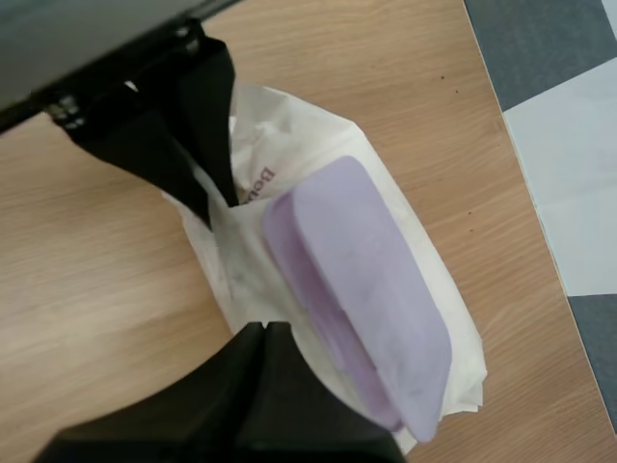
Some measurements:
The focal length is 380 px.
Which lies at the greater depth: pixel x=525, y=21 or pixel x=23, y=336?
pixel x=525, y=21
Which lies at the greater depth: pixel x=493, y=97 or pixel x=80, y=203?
pixel x=493, y=97
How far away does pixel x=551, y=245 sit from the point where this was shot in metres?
0.296 metres
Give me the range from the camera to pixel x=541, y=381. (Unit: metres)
0.280 metres
